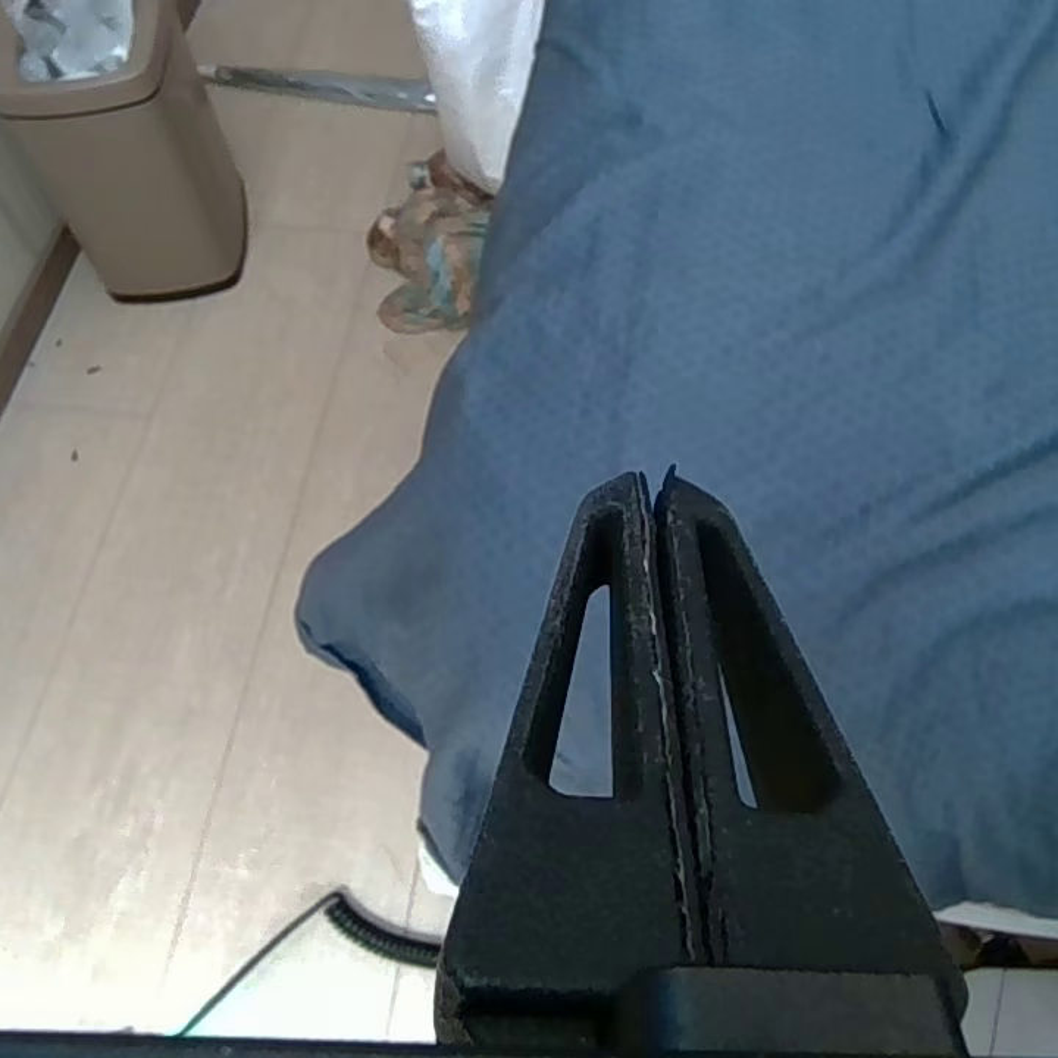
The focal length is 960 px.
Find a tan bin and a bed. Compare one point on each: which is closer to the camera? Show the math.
Tan bin: pixel (131, 163), depth ≈ 114.4 cm
Bed: pixel (1021, 366), depth ≈ 38.7 cm
Depths: 38.7 < 114.4
Answer: bed
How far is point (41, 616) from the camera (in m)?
1.17
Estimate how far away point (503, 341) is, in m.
0.41
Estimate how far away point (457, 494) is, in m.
0.40
